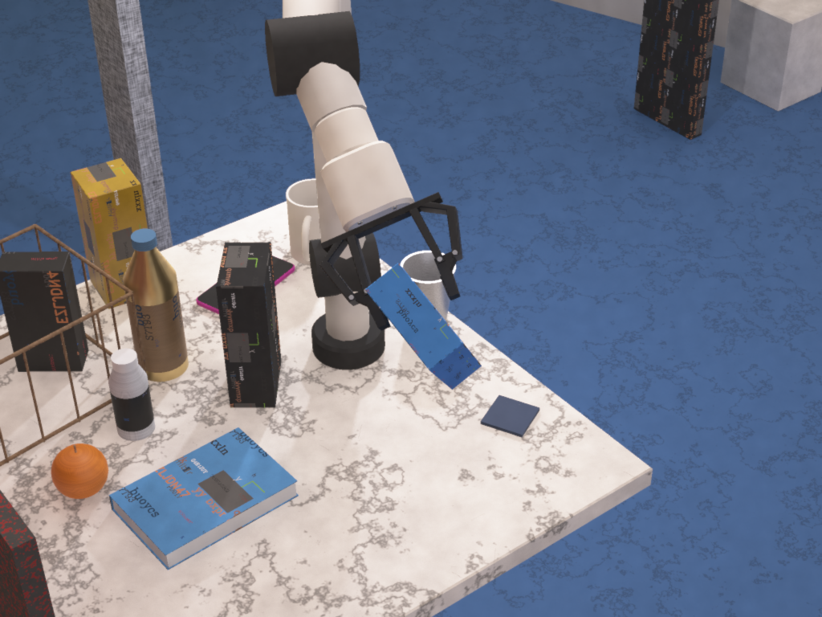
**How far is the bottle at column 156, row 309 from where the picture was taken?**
From the viewpoint of this photo, the bottle at column 156, row 309 is 1.71 meters away.

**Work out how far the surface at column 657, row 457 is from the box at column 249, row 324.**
The Euclidean distance from the surface at column 657, row 457 to the box at column 249, row 324 measures 1.34 meters.

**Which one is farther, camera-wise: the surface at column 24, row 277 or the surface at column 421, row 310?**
For the surface at column 24, row 277 versus the surface at column 421, row 310, the deeper object is the surface at column 24, row 277.

